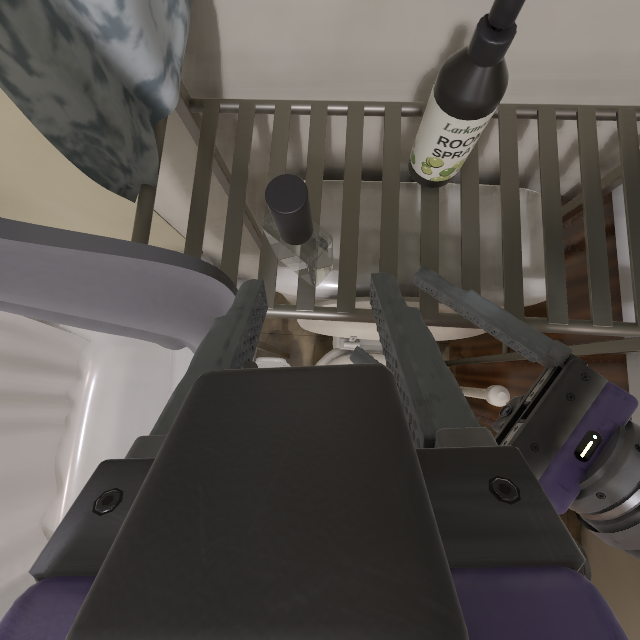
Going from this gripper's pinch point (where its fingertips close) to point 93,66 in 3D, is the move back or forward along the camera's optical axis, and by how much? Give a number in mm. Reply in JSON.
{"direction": "forward", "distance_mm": 55}

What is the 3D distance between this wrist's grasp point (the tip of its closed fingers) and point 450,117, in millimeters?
184

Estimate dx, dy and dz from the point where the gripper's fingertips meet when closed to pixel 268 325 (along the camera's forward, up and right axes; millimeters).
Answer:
(1126, -37, -202)

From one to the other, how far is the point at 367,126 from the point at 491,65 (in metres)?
0.248

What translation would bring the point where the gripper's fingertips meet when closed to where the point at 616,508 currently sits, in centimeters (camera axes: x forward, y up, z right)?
(0.4, -11.4, 15.6)

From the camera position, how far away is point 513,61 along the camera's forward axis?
33.8 centimetres

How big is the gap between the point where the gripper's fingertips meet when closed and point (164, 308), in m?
0.078

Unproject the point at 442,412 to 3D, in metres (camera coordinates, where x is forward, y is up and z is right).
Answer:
(0.082, -0.023, 0.031)

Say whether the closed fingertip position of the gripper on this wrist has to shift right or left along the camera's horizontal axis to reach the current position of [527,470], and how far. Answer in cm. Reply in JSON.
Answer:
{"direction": "right", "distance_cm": 3.7}

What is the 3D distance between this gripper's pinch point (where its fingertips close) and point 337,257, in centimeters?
33.1

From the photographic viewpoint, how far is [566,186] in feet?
1.773

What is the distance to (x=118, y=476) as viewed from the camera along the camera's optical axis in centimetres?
6.1

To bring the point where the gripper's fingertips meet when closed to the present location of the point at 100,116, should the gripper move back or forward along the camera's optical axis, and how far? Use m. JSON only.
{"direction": "forward", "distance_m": 0.070}

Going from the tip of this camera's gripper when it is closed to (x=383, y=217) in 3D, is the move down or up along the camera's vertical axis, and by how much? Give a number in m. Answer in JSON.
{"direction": "up", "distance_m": 0.088}

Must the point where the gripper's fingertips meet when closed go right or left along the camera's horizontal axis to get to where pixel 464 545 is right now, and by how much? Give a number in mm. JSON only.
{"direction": "right", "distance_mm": 22}

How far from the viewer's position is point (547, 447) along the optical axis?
18.9cm

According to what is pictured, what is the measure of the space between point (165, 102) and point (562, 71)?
0.398 metres

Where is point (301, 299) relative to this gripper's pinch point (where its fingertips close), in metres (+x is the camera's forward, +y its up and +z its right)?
(0.152, 0.005, -0.017)

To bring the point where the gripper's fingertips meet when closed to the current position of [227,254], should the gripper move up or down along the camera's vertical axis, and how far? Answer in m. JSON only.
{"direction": "up", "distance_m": 0.051}

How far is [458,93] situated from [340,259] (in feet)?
0.515
